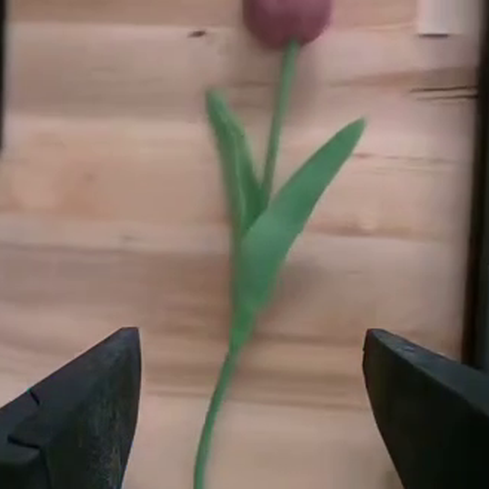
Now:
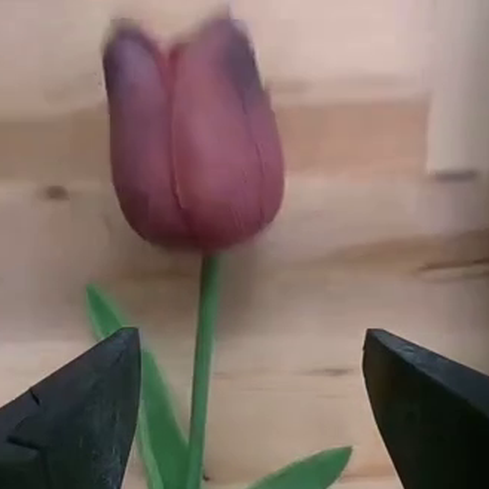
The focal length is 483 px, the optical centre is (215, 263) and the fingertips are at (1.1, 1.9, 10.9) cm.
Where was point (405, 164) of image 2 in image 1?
[403, 25]
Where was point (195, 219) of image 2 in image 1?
[287, 4]
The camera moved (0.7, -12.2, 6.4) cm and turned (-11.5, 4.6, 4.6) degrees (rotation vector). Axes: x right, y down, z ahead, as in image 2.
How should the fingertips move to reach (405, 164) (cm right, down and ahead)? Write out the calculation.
Same point in image 1: (403, 25)
Lens distortion: small
Without the rotation = (403, 25) rotated by (11.5, -4.6, -4.6) degrees = (356, -117)
Disparity in y = -117 - 164 = -281 px
Pixels from centre = -117 - 263 = -380 px
Depth = (focal length × move down - pixels from centre × move ahead) / disparity = (483 × (-12.2) - (-380) × 6.4) / (-281) = (-5892.6 - (-2432)) / (-281) = -3460.6 / (-281) = 12.3 cm
Right of the camera = (x - centre x) × depth / focal length = (405 - 215) × 12.3 / 483 = 4.8 cm
Down from the camera = (y - centre y) × depth / focal length = (164 - 263) × 12.3 / 483 = -2.5 cm
From the fingertips = (right, down, depth) - fingertips = (4.8, -2.5, 12.3) - (1.1, 1.9, 10.9) = (3.7, -4.4, 1.4) cm
Is that point where the fingertips would close? no
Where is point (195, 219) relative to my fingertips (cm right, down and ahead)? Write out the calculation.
Same point in image 1: (287, 4)
Lens distortion: small
Without the rotation = (287, 4) rotated by (11.5, -4.6, -4.6) degrees = (227, -140)
Disparity in y = -140 - 219 = -359 px
Pixels from centre = -140 - 263 = -403 px
Depth = (focal length × move down - pixels from centre × move ahead) / disparity = (483 × (-12.2) - (-403) × 6.4) / (-359) = (-5892.6 - (-2579.2)) / (-359) = -3313.4 / (-359) = 9.2 cm
Right of the camera = (x - centre x) × depth / focal length = (195 - 215) × 9.2 / 483 = -0.4 cm
Down from the camera = (y - centre y) × depth / focal length = (219 - 263) × 9.2 / 483 = -0.8 cm
From the fingertips = (right, down, depth) - fingertips = (-0.4, -0.8, 9.2) - (1.1, 1.9, 10.9) = (-1.5, -2.7, -1.7) cm
Is that point where the fingertips would close? no
